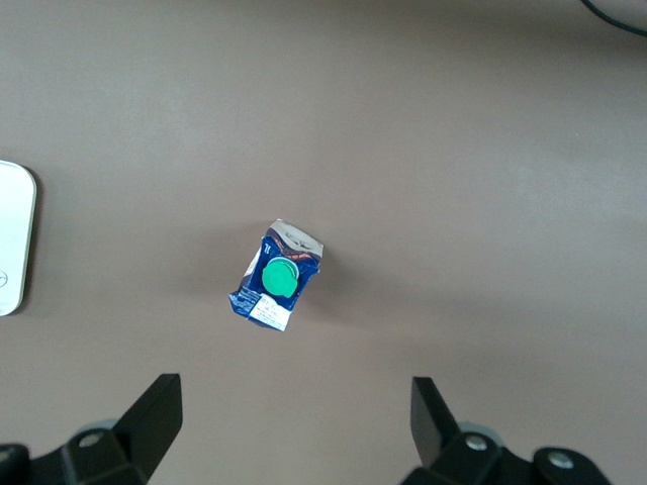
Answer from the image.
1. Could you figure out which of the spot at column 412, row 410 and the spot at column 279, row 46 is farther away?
The spot at column 279, row 46.
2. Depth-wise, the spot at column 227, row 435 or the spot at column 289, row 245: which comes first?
The spot at column 289, row 245.
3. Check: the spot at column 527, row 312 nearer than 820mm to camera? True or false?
True.
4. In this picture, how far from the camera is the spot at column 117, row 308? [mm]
564mm.
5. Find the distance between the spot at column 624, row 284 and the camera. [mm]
553mm.
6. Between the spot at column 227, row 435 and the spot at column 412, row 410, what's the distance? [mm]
530mm.
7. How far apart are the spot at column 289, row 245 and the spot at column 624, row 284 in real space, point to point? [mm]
483mm.
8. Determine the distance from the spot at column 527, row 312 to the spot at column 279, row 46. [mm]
505mm.
